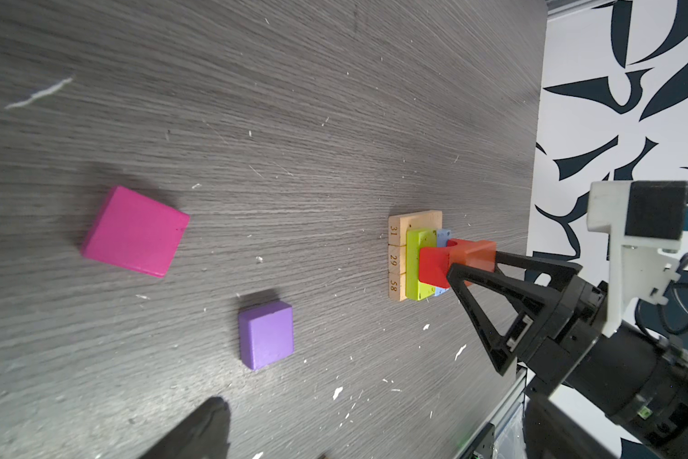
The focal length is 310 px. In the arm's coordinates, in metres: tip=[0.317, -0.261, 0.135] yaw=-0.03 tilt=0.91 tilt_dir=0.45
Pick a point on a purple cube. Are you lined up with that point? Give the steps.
Purple cube: pixel (266, 331)
Where the gripper would land, going straight down: (210, 323)
Gap right in the image: about 0.025 m
Gap up in the image: about -0.008 m
Image right, in the arm's axes = (cos(yaw), sin(yaw)) = (cos(-0.03), sin(-0.03)) = (1.000, -0.030)
Image up, in the arm's axes = (-sin(yaw), cos(yaw)) = (0.030, 1.000)
Move = gap right * image right + gap up * image up = 0.025 * (1.000, -0.030) + (-0.008) * (0.030, 1.000) = (0.025, -0.009) m
Goal = tip + move = (0.317, -0.261) + (0.025, -0.009) = (0.342, -0.270) m
Distance to move = sqrt(0.025^2 + (-0.009)^2) = 0.027 m
Lined up (within 0.02 m)? 0.027 >= 0.02, so no
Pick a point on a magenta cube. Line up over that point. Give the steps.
Magenta cube: pixel (135, 234)
Where the gripper would land, going straight down: (210, 323)
Gap right in the image: about -0.034 m
Gap up in the image: about 0.049 m
Image right, in the arm's axes = (cos(yaw), sin(yaw)) = (cos(-0.03), sin(-0.03)) = (1.000, -0.030)
Image up, in the arm's axes = (-sin(yaw), cos(yaw)) = (0.030, 1.000)
Move = gap right * image right + gap up * image up = -0.034 * (1.000, -0.030) + 0.049 * (0.030, 1.000) = (-0.033, 0.050) m
Goal = tip + move = (0.317, -0.261) + (-0.033, 0.050) = (0.284, -0.211) m
Distance to move = sqrt((-0.033)^2 + 0.050^2) = 0.060 m
Lined up already (within 0.02 m)? 0.060 >= 0.02, so no
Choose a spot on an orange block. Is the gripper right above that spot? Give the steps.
Orange block: pixel (473, 253)
Where the gripper would land, going straight down: (210, 323)
Gap right in the image: about 0.176 m
Gap up in the image: about 0.024 m
Image right, in the arm's axes = (cos(yaw), sin(yaw)) = (cos(-0.03), sin(-0.03)) = (1.000, -0.030)
Image up, in the arm's axes = (-sin(yaw), cos(yaw)) = (0.030, 1.000)
Move = gap right * image right + gap up * image up = 0.176 * (1.000, -0.030) + 0.024 * (0.030, 1.000) = (0.177, 0.019) m
Goal = tip + move = (0.317, -0.261) + (0.177, 0.019) = (0.494, -0.242) m
Distance to move = sqrt(0.177^2 + 0.019^2) = 0.178 m
Lined up (within 0.02 m)? 0.178 >= 0.02, so no
